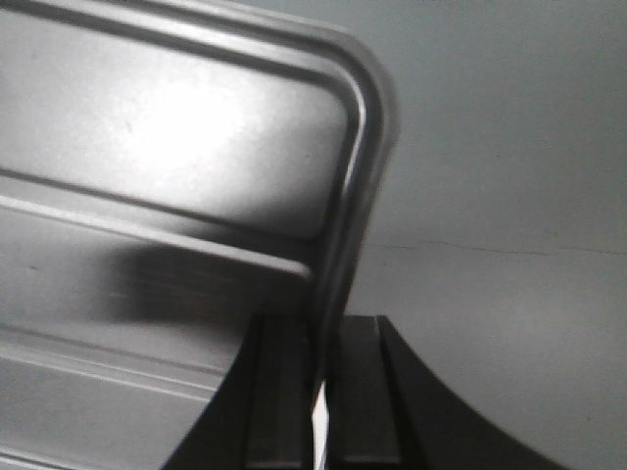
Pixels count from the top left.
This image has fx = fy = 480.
Input: Please give distance of point (x=99, y=375) from the tray at (x=168, y=147).
Output: about 2.8 inches
Input: Estimate how far from the lens the tray at (x=168, y=147) is.
Output: about 4.5 inches
Input: depth from camera for point (x=99, y=375)
Output: about 5.5 inches
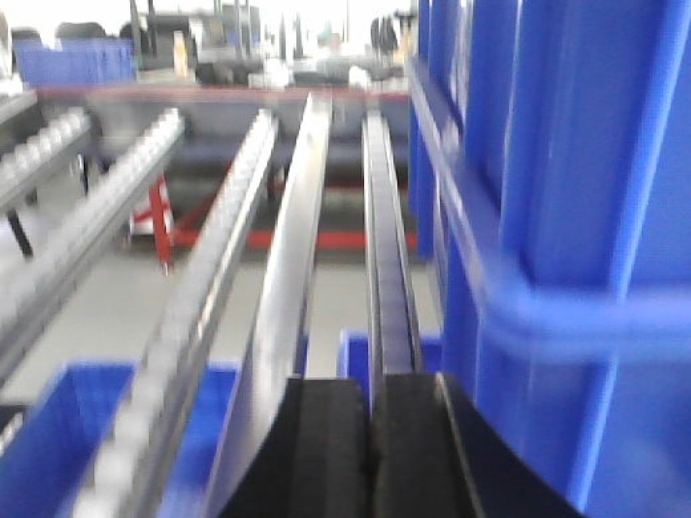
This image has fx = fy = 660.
Input: Please give distance of the blue crate at (x=601, y=210) from point (x=627, y=303).
Output: about 1.3 inches
Input: Estimate how far from the lens the blue crate at (x=601, y=210) is.
Output: about 8.7 inches
Input: depth from camera for point (x=574, y=326)
Output: about 8.4 inches
